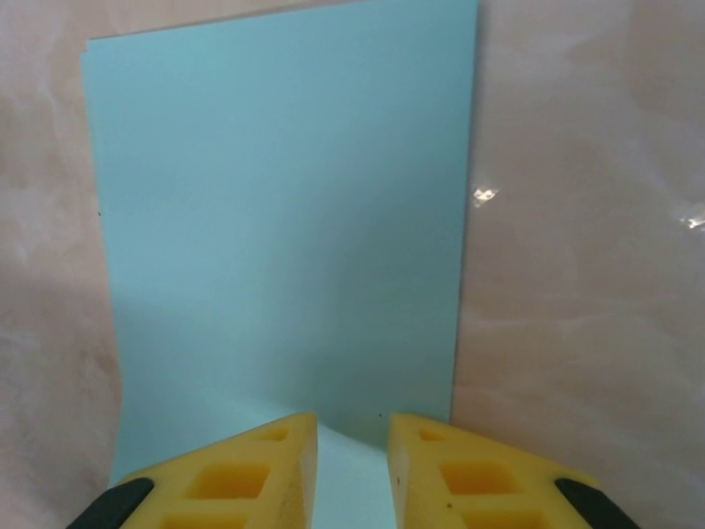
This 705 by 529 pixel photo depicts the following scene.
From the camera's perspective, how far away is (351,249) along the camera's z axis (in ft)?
0.28

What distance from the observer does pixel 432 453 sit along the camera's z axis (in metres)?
0.07

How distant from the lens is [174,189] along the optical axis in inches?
3.95

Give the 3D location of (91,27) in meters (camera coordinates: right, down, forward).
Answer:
(-0.061, -0.056, 0.099)

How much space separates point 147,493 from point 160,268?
60 millimetres

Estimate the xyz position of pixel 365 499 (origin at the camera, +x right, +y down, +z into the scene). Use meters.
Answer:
(0.003, 0.052, 0.098)

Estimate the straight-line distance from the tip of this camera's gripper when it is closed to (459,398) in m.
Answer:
0.03

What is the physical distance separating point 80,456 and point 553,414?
146 millimetres

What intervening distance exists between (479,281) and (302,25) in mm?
57

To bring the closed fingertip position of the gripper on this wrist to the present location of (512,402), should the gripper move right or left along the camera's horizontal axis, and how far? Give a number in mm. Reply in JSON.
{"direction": "right", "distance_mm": 29}

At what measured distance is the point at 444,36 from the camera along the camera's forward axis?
0.07m

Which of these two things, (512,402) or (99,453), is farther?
(99,453)

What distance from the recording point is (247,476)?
7.1cm

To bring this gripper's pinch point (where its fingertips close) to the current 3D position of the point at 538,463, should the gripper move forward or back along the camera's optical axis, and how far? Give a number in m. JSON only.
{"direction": "back", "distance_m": 0.025}

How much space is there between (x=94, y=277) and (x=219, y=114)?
0.06 metres

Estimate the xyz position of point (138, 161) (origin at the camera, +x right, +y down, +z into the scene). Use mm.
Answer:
(-51, -26, 103)

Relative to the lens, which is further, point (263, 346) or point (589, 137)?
point (263, 346)

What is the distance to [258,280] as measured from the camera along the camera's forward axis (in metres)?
0.10

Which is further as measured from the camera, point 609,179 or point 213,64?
point 213,64

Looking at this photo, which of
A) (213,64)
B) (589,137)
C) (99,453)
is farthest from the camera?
(99,453)

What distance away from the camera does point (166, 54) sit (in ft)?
0.30

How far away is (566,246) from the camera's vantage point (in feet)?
0.23

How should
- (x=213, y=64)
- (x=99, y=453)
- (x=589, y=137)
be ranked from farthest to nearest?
(x=99, y=453), (x=213, y=64), (x=589, y=137)

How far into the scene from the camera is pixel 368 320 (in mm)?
87

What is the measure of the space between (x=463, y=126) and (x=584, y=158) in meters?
0.02

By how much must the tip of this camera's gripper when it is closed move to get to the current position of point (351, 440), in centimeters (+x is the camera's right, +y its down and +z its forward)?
(-0.1, 0.2, 0.2)
